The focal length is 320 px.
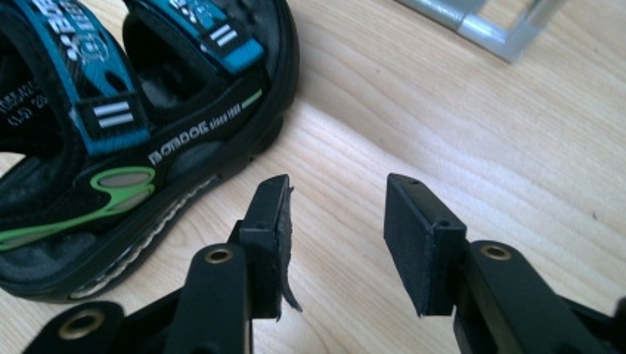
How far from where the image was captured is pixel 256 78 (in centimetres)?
14.3

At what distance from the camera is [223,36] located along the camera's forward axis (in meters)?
0.128

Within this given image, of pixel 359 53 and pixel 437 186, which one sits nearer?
pixel 437 186

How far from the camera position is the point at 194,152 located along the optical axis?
5.73 inches

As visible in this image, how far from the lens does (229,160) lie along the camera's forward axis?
0.513 ft

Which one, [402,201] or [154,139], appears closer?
[402,201]

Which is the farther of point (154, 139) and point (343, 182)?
point (343, 182)

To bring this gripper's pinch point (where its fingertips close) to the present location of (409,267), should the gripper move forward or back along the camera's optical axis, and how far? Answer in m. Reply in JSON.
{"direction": "back", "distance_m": 0.029}

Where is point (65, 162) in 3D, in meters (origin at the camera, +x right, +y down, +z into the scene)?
(-0.080, -0.004, 0.104)

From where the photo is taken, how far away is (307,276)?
159mm

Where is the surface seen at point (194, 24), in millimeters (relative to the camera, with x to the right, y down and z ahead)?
(-47, -61, 127)

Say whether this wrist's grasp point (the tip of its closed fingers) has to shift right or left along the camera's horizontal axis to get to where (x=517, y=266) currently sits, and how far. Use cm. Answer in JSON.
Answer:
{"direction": "right", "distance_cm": 3.2}

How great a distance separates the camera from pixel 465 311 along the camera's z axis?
0.223ft

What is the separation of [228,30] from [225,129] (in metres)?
0.040

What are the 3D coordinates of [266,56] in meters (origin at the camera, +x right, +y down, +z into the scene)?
(-0.022, -0.058, 0.155)

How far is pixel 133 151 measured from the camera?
0.115 meters

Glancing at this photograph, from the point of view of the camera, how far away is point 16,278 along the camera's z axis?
134 millimetres

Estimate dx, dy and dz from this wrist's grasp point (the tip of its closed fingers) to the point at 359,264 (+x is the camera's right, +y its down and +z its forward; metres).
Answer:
(0.014, 0.037, 0.047)

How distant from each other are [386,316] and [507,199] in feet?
0.278

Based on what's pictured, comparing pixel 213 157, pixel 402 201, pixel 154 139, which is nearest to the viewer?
pixel 402 201

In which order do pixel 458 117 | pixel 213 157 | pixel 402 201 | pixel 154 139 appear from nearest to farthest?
pixel 402 201 < pixel 154 139 < pixel 213 157 < pixel 458 117

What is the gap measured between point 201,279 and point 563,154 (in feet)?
0.612

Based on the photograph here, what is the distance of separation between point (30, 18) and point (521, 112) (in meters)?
0.211

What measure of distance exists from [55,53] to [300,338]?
0.478 feet

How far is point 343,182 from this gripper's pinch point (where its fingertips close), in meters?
0.057

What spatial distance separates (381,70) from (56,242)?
180mm

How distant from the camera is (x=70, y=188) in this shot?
0.109 m
